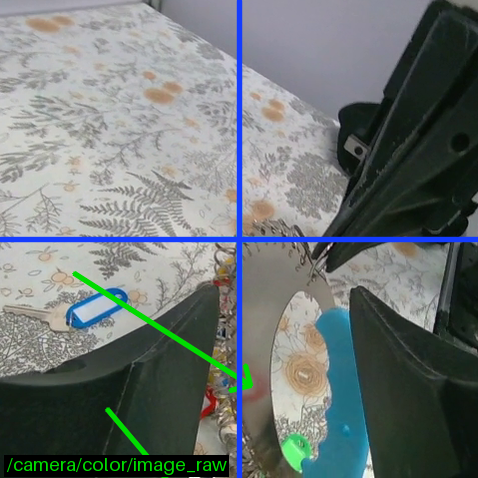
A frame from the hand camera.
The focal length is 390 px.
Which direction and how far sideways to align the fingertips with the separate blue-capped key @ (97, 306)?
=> Left 15.1 centimeters
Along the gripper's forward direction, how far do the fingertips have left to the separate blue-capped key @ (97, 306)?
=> Approximately 7.7 centimeters
